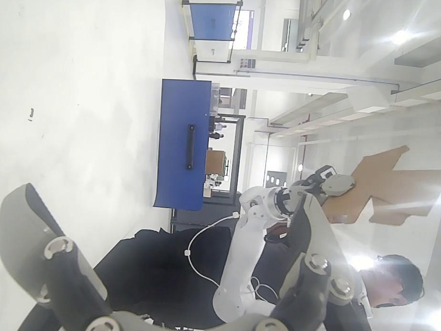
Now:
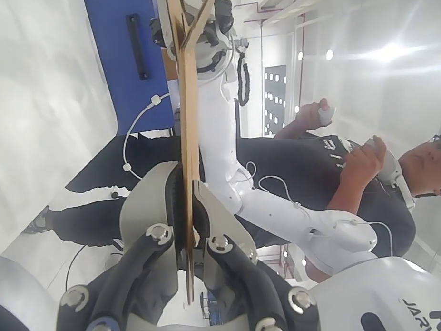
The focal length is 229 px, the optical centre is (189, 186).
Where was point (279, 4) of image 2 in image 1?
[286, 123]
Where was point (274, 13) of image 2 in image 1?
[281, 129]
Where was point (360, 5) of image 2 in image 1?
[356, 136]
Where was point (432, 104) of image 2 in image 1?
[422, 232]
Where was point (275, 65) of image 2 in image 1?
[277, 171]
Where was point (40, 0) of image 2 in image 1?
[142, 106]
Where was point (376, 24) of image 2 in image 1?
[370, 153]
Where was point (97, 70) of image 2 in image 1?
[155, 156]
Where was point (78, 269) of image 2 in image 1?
out of view
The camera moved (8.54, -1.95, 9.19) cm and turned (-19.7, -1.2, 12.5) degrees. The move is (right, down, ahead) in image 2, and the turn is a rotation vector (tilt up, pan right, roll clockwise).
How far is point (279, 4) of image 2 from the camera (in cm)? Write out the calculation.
Same point in image 1: (286, 123)
Lens distortion: too large to triangulate
Depth by eye ≈ 623.6 cm
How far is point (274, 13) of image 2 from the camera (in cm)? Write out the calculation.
Same point in image 1: (281, 129)
Lens distortion: too large to triangulate
Depth by eye ≈ 641.3 cm
